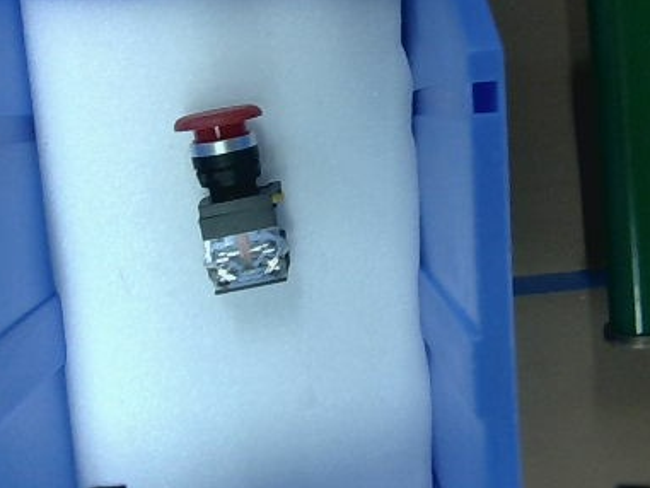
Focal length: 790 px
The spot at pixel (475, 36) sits 252 mm from the camera.
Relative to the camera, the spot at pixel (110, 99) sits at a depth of 354 mm.
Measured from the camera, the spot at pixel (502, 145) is 254 mm away.
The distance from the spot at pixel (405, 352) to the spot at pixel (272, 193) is 100 mm.
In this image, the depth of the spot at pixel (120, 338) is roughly 371 mm.
